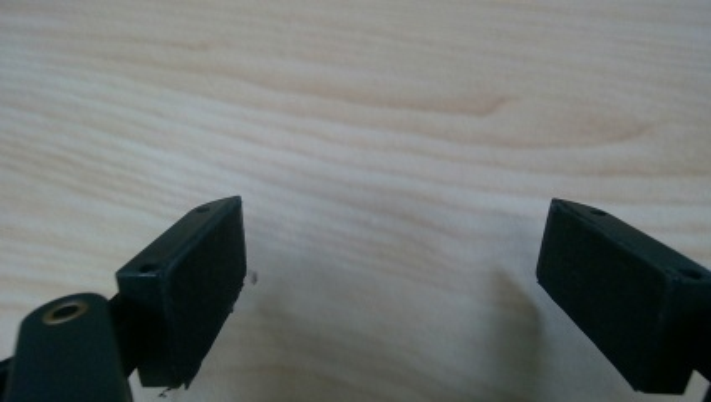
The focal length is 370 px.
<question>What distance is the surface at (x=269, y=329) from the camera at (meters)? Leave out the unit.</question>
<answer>0.104</answer>
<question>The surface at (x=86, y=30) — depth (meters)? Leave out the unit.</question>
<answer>0.180</answer>
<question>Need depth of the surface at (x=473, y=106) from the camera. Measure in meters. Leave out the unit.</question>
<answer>0.143</answer>
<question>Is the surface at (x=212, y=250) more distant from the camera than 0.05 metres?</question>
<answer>Yes.</answer>
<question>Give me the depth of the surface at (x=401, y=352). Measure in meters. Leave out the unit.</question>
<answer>0.099</answer>
